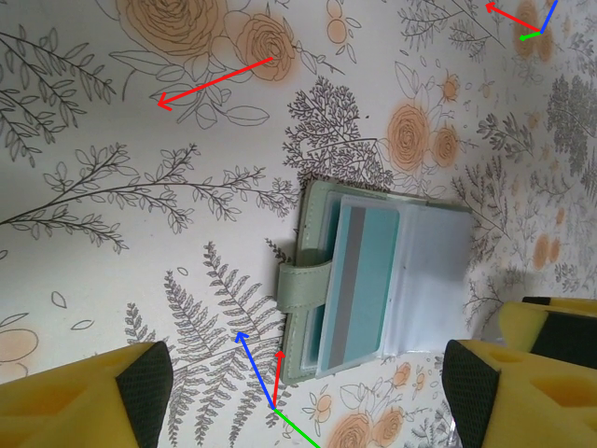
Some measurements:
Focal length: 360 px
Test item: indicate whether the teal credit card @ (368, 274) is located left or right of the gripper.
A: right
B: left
A

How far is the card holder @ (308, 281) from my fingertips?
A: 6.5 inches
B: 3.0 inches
B

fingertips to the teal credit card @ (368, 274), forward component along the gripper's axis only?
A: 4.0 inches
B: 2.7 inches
A

